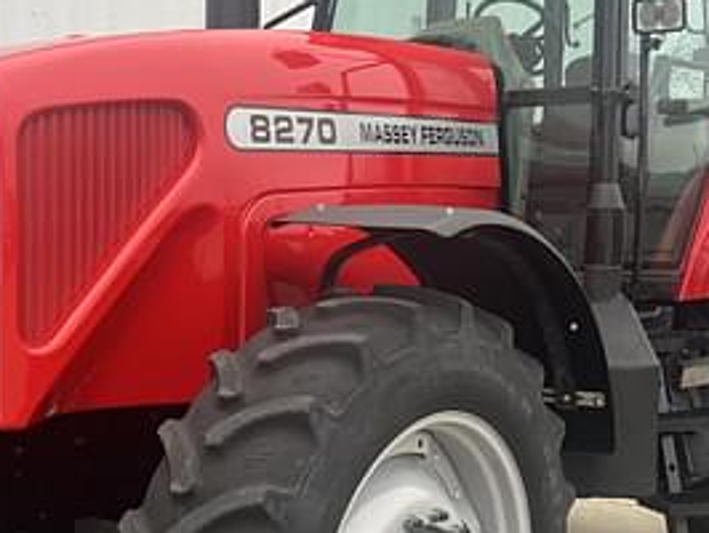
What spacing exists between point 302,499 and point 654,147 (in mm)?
2101

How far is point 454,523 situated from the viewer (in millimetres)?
3051

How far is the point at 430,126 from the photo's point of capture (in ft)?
12.2

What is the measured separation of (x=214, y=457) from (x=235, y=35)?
116cm

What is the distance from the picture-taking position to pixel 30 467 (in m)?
3.41

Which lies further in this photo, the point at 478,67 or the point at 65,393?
the point at 478,67

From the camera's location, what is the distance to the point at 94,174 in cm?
303

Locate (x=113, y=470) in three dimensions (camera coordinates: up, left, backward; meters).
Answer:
(-0.51, 0.60, -3.52)

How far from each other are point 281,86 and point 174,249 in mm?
476

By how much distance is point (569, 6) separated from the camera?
4.06 metres

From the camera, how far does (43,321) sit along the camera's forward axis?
9.63 feet

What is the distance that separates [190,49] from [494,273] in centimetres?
92

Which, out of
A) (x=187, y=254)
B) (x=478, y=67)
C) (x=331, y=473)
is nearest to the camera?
(x=331, y=473)

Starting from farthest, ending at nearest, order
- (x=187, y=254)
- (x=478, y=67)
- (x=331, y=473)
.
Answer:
1. (x=478, y=67)
2. (x=187, y=254)
3. (x=331, y=473)

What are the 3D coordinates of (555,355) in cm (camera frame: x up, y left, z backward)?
(-23, -51, -362)

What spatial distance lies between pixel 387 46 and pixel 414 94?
0.46 ft

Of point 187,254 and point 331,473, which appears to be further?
point 187,254

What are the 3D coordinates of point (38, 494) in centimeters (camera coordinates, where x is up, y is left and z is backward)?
(-55, 77, -342)

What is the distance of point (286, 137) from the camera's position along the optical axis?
3307 millimetres

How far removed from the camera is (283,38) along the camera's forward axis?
3.41 meters

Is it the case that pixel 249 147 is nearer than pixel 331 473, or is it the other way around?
pixel 331 473

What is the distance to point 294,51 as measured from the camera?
3.39m

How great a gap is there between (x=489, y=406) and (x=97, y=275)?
882mm
